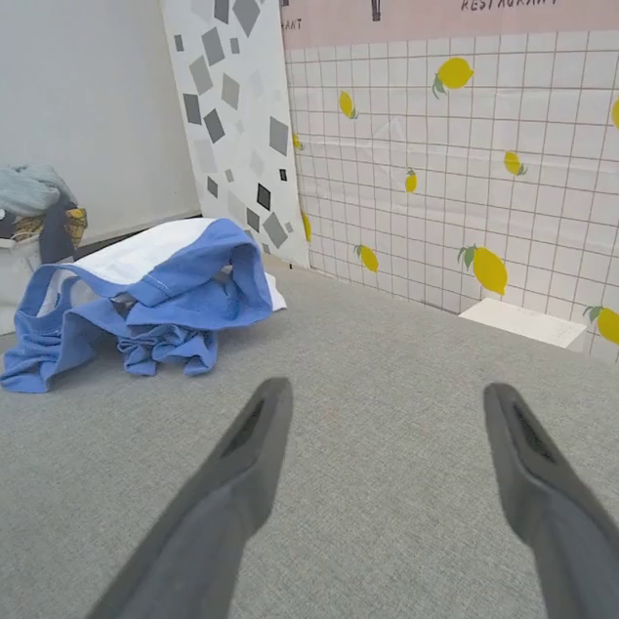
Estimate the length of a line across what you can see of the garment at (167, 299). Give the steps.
True span ≈ 23.2 cm
Edges: (15, 317), (270, 287)
Span in pixels = √((270 − 15)² + (317 − 287)²) = 257 px
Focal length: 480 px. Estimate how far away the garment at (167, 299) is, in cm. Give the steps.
Depth = focal length × true span ÷ span in pixels = 480 × 23.2 ÷ 257 = 43.3 cm
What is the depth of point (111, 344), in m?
0.460
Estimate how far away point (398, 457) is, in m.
0.303
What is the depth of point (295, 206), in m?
1.315
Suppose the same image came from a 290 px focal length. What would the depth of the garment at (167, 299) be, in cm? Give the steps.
Depth = focal length × true span ÷ span in pixels = 290 × 23.2 ÷ 257 = 26.2 cm
